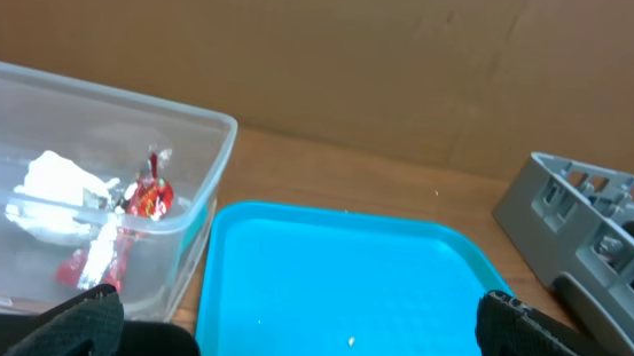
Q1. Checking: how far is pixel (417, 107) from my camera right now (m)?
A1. 0.614 meters

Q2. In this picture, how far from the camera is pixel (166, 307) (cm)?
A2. 25.4 centimeters

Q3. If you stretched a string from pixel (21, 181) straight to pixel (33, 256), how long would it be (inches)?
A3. 5.8 inches

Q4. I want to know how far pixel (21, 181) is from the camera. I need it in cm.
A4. 33.6 centimeters

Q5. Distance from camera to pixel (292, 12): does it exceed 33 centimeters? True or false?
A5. true

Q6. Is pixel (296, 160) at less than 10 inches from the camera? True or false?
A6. false

